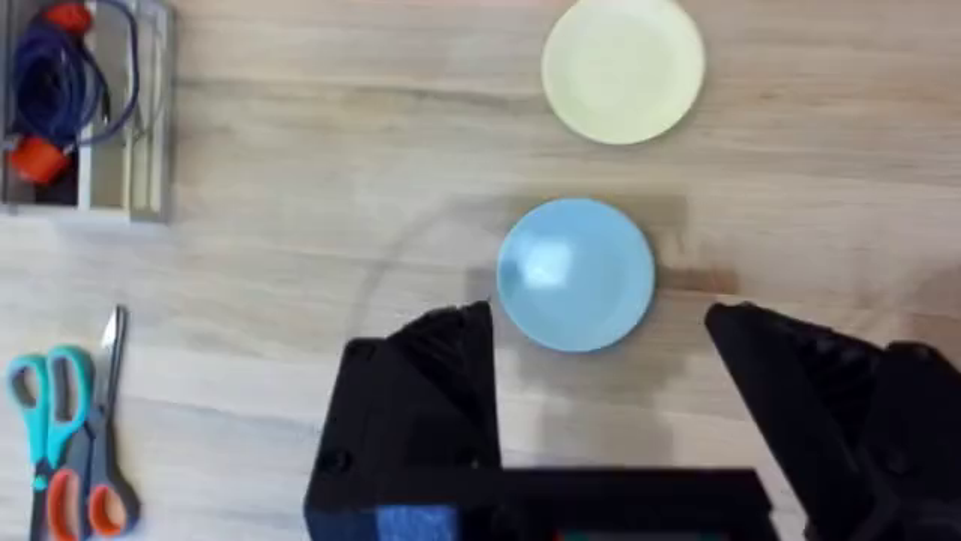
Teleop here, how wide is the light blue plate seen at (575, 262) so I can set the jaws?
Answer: About 11.5 cm.
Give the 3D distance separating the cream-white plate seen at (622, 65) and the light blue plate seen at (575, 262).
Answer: About 14.9 cm apart.
